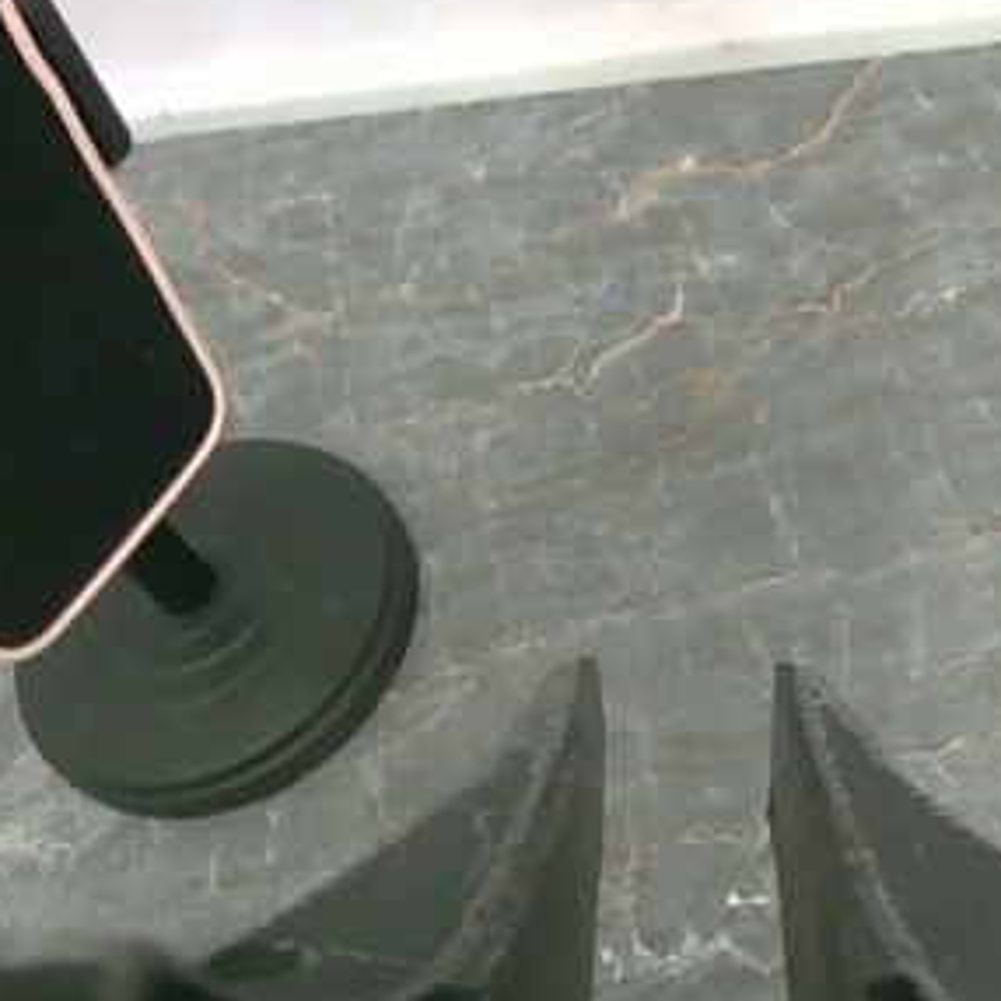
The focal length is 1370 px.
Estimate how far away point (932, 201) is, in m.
0.42
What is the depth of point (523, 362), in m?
0.42
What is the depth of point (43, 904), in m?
0.34
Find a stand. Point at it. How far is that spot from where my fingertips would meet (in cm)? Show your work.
Where the fingertips would meet: pixel (690, 701), depth ≈ 14.9 cm
Stand: pixel (225, 624), depth ≈ 35.8 cm
Ahead = object depth − fingertip depth = 35.8 − 14.9 = 20.9 cm
Right of the fingertips ≈ -12.4 cm
Down from the fingertips ≈ 0.9 cm
Distance = √(ahead² + right² + down²) = √(20.9² + (-12.4)² + 0.9²) = 24.3 cm
